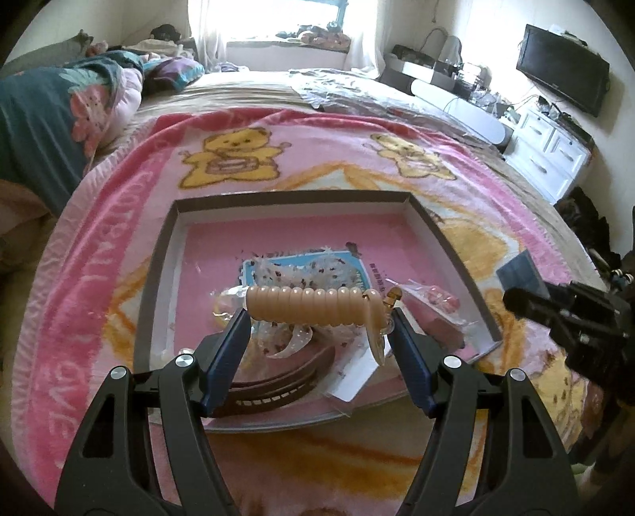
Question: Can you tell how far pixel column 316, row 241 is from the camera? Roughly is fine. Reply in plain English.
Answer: The distance between the lens and pixel column 316, row 241 is 27cm.

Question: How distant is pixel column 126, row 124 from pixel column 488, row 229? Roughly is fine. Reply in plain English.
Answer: The Euclidean distance from pixel column 488, row 229 to pixel column 126, row 124 measures 90cm.

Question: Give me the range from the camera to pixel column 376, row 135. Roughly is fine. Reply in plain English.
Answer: Looking through the camera, pixel column 376, row 135 is about 54cm away.

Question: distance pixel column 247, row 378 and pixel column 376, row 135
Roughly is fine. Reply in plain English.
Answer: From pixel column 247, row 378 to pixel column 376, row 135 it is 58cm.

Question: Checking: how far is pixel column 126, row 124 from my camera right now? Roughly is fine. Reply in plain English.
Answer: Relative to the camera, pixel column 126, row 124 sits at a depth of 46cm.

